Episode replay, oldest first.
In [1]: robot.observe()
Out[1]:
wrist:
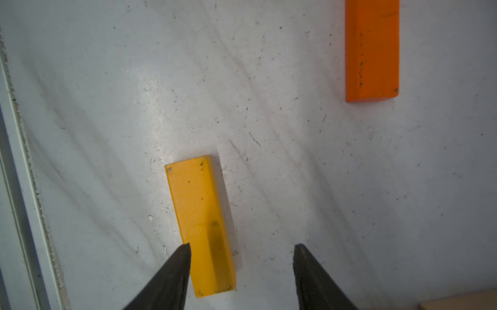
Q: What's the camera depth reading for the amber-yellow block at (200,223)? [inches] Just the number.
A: 4.7
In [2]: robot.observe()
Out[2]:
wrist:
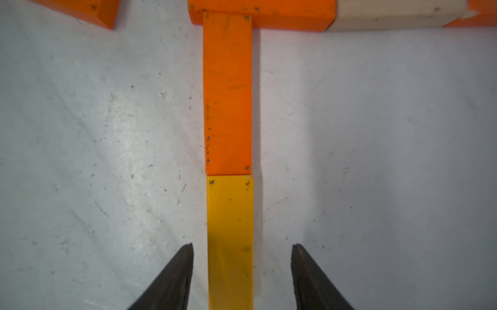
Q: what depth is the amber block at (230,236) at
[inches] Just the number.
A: 4.3
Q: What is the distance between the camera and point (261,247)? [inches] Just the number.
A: 4.9
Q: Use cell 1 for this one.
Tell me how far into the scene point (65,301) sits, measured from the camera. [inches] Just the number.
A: 5.3
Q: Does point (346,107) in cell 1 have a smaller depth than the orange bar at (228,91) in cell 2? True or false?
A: false
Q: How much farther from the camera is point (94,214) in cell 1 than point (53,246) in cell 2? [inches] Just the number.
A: 0.8
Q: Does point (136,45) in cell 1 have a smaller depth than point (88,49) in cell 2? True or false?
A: false
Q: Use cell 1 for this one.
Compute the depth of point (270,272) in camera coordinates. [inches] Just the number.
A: 5.4
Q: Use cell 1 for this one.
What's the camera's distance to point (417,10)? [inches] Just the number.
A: 5.0
